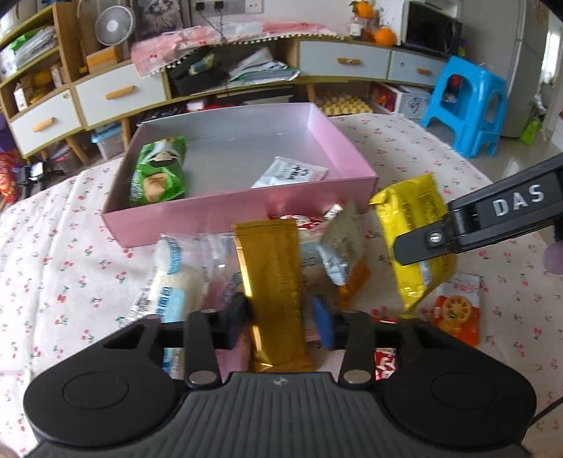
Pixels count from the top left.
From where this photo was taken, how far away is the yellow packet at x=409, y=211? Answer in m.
0.146
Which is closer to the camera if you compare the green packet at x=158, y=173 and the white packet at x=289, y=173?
green packet
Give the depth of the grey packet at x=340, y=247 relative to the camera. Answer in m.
0.160
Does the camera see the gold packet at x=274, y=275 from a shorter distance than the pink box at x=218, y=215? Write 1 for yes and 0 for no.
1
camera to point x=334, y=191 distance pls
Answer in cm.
22.2
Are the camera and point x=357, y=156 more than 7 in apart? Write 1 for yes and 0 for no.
1
